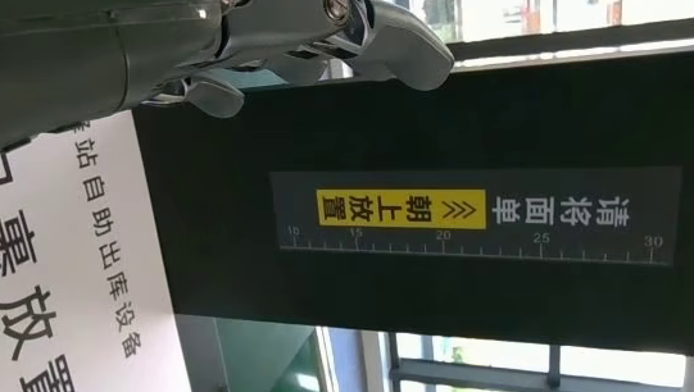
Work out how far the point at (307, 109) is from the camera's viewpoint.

Close to 28.5 centimetres.

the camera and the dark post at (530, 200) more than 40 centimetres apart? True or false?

False.

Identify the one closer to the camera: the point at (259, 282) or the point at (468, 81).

It looks like the point at (468, 81) is nearer.

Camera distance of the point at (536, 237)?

Estimated at 26.9 centimetres.

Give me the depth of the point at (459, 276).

That's 28.7 centimetres.

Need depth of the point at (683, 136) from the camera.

Maybe 23.9 centimetres.

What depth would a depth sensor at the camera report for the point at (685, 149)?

Around 24.0 centimetres.

